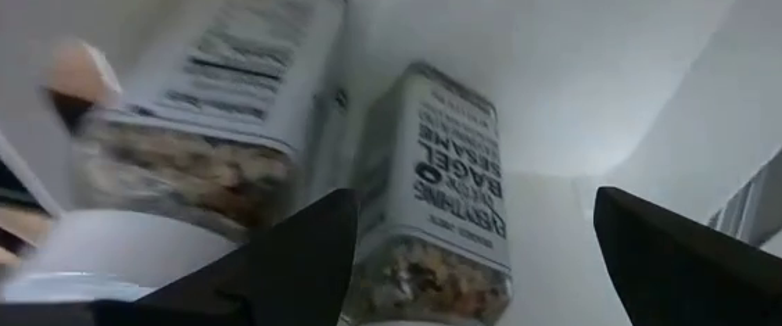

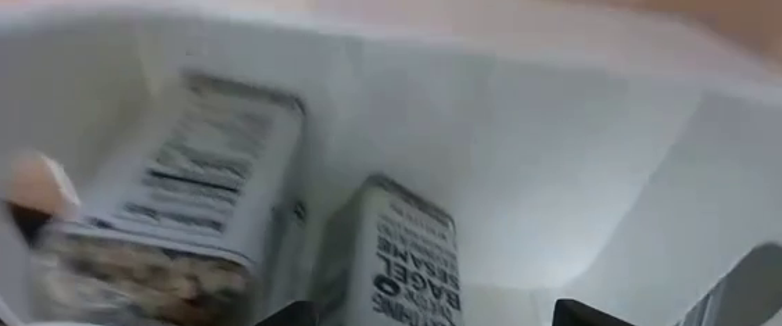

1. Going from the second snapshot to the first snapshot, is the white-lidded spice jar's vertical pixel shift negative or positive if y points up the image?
positive
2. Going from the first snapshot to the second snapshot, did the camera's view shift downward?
no
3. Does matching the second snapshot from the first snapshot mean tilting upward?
yes
